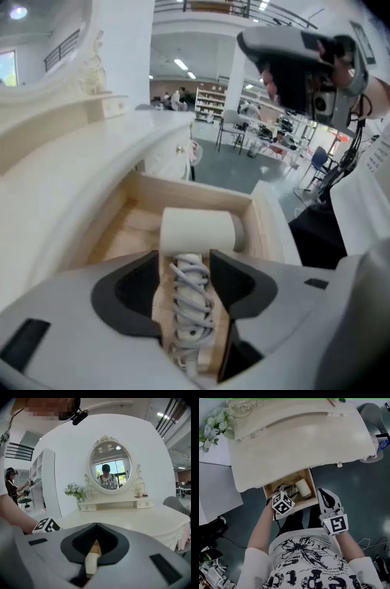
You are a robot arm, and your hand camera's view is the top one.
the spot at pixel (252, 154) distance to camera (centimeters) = 221.8
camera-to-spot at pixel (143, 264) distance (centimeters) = 7.4
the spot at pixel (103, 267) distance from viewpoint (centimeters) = 5.7
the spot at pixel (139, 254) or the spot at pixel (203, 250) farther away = spot at pixel (203, 250)
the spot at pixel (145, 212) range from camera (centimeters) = 24.7
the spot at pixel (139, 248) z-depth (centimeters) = 19.0
